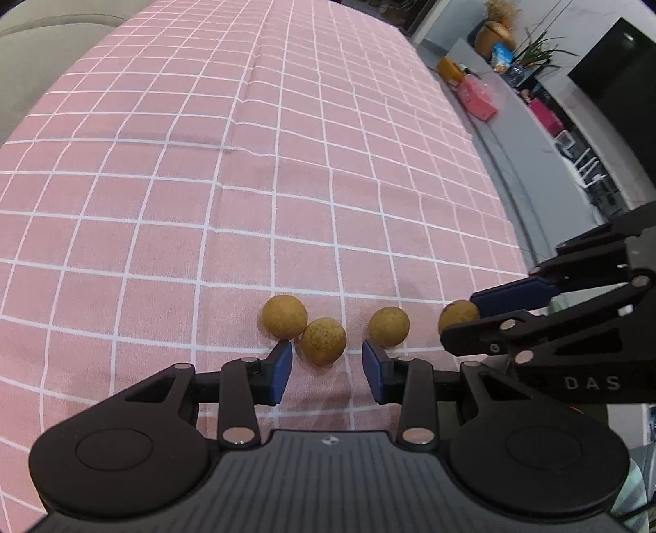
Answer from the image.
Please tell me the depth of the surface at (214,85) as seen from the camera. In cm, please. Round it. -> 26
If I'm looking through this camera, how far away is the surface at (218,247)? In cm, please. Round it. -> 19
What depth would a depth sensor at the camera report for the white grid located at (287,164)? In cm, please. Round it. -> 24
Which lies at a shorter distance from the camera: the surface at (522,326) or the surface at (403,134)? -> surface at (522,326)
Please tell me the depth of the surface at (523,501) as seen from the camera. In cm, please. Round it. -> 3
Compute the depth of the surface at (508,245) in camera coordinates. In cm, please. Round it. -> 33
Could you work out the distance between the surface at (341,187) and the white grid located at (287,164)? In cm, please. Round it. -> 5
